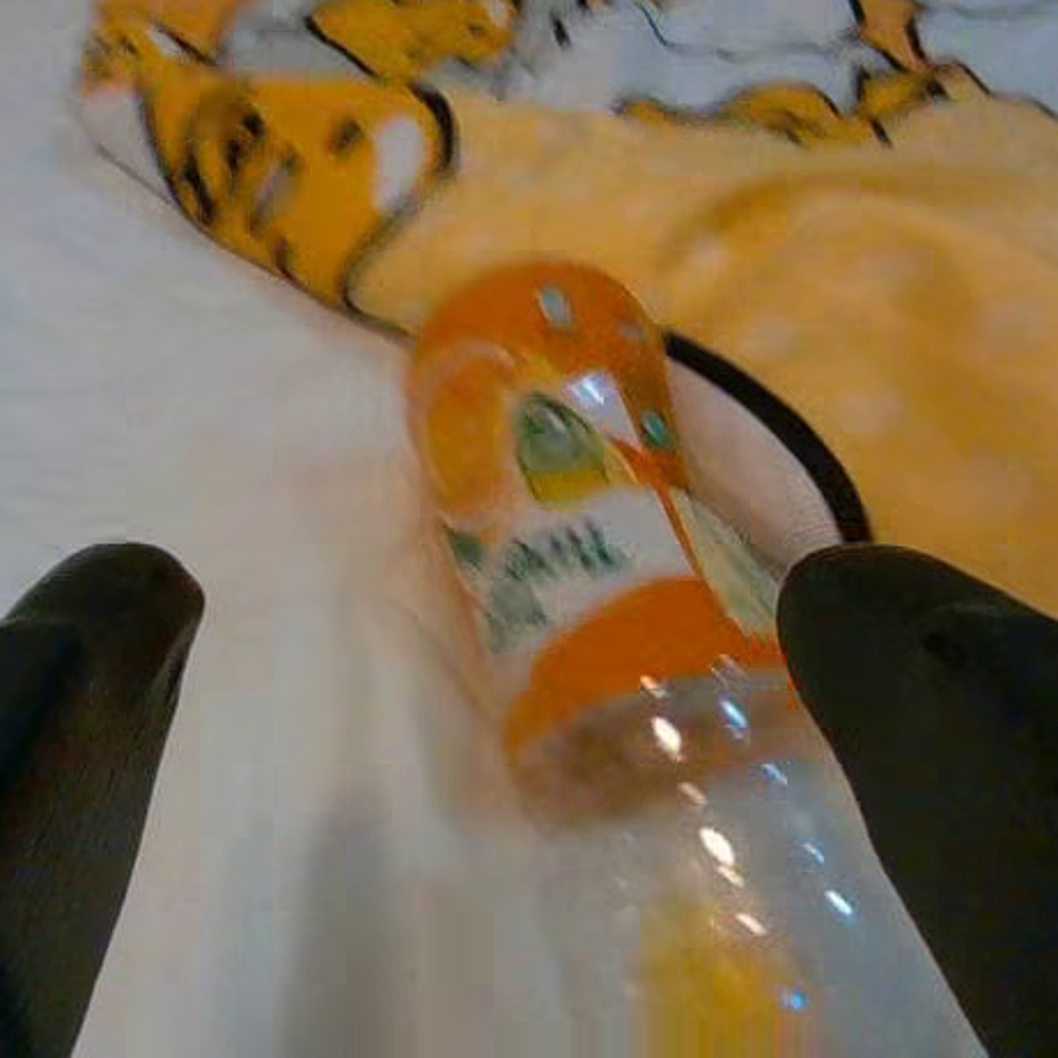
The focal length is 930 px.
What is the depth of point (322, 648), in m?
0.192
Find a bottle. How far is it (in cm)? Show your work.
Pixel: (535, 391)
Edges: (457, 573), (688, 497)
Size in the image = √((688 - 457)² + (573 - 497)²) = 243 px
Real size ≈ 4.2 cm
Distance from the camera = focal length · real size / size in the image = 930 · 4.2 / 243 = 16.1 cm
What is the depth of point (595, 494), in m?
0.154
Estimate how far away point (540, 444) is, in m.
0.162
